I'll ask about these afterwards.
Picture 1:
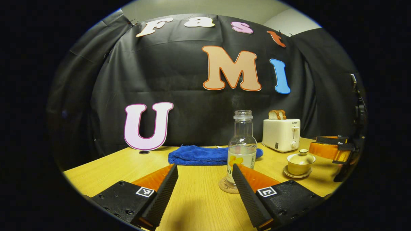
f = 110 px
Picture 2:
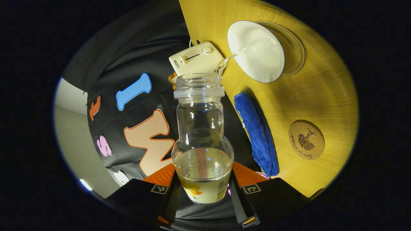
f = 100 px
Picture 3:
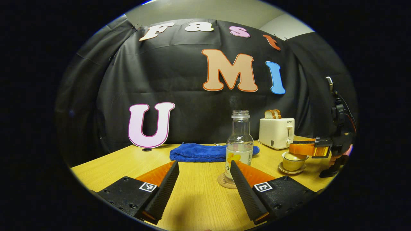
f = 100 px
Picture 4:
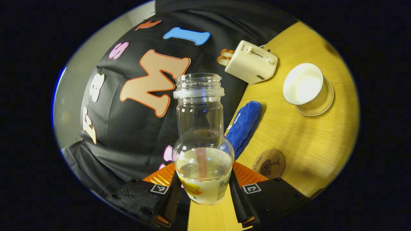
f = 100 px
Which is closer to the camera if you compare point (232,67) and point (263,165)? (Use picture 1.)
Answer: point (263,165)
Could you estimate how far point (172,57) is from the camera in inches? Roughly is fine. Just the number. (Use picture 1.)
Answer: 21
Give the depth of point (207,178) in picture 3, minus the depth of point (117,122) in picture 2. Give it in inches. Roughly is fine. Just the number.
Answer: -9
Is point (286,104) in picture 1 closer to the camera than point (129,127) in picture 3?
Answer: No
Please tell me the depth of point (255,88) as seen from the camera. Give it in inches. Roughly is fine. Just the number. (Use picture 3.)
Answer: 22
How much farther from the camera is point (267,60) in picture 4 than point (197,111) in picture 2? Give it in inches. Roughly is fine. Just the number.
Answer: 6
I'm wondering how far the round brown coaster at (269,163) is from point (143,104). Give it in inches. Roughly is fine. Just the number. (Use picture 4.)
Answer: 23
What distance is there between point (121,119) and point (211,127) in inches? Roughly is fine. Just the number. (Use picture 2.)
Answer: 24
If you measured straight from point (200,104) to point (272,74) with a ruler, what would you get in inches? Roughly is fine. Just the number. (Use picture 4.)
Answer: 12
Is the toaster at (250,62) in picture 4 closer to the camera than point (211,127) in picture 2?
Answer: No
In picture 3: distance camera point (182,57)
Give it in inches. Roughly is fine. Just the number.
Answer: 21
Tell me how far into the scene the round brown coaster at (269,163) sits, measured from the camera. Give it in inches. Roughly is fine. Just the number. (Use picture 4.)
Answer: 6
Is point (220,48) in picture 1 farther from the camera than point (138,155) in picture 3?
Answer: Yes
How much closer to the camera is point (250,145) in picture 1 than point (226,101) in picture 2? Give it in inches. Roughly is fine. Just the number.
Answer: 12
